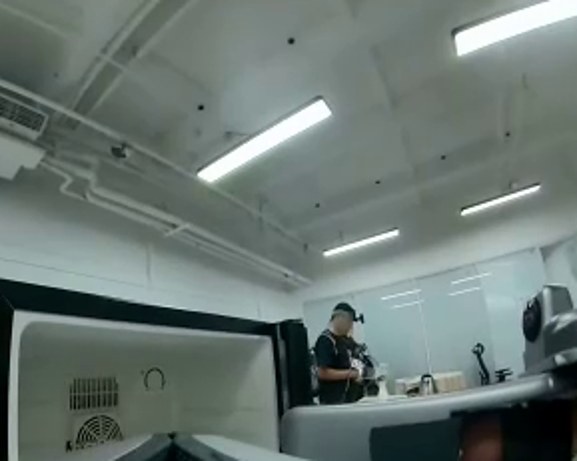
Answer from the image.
Which is closer to where the photo was taken from, the surface at (78, 262) or the surface at (416, 278)? Reply in plain English.
Pretty sure it's the surface at (78, 262).
By how much does the camera's distance to the surface at (282, 240) exceed its distance to the surface at (178, 224)? Reply in plain English.
254cm more distance.
Can you tell me whether the surface at (208, 206) or the surface at (296, 302) is closer to the camera? Reply in plain English.
The surface at (208, 206) is closest.
distance camera the surface at (204, 16)
Reply in plain English.
I'd say 205cm.
